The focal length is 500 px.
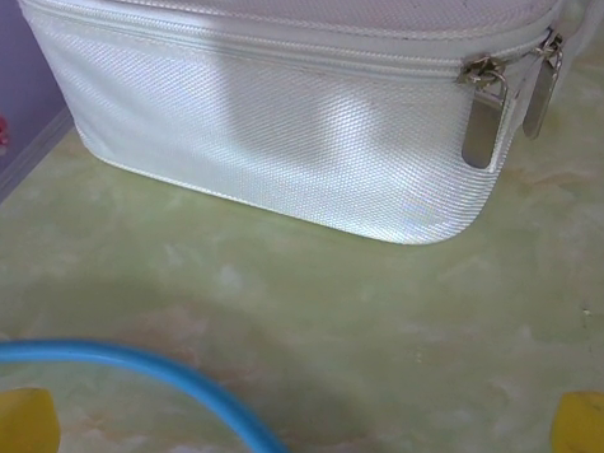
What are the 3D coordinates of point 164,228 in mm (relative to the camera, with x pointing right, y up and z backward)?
(-63, -1, -229)

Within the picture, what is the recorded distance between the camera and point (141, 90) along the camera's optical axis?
0.676 feet

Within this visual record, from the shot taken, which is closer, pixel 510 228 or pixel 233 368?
pixel 233 368

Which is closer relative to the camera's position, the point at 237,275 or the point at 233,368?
the point at 233,368

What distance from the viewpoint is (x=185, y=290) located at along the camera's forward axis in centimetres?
20.4

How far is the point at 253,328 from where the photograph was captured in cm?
19.0

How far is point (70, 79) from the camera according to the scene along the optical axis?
0.224 m

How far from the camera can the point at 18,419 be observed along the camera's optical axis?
0.082 metres

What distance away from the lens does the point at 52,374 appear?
18.2 centimetres

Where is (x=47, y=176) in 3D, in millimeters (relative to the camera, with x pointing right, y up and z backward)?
(-133, 26, -259)

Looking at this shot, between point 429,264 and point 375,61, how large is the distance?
8.9 cm

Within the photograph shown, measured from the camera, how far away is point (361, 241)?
21.6 centimetres

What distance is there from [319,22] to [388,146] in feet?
0.154

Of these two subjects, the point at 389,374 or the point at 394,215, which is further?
the point at 394,215

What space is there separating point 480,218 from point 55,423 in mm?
183

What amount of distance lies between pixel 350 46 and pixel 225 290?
0.106m

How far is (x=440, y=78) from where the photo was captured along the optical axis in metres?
0.150

